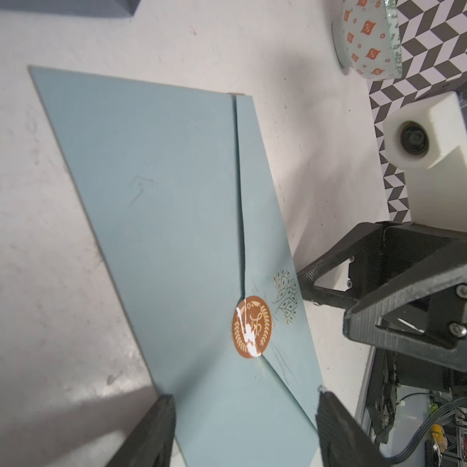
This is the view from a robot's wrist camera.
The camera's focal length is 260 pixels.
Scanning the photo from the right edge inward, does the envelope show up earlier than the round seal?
No.

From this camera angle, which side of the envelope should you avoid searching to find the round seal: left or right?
Left.

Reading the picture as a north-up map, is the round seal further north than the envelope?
No.

